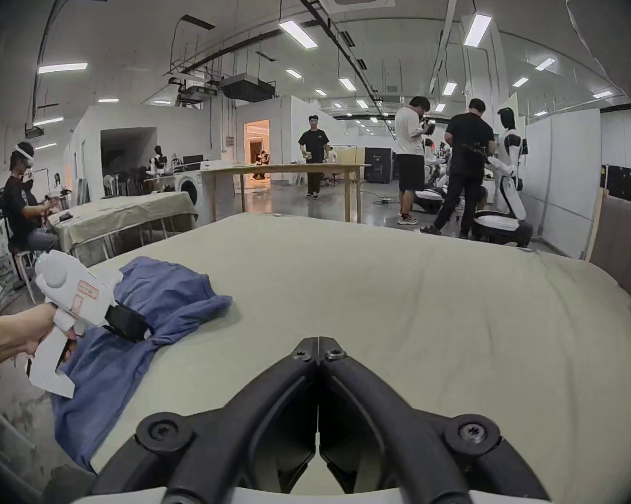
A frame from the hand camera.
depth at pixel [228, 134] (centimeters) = 678.1
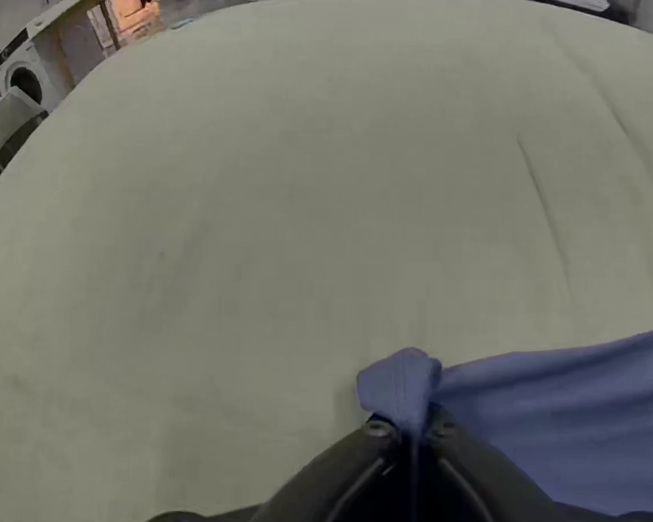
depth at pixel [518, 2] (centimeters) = 44.6
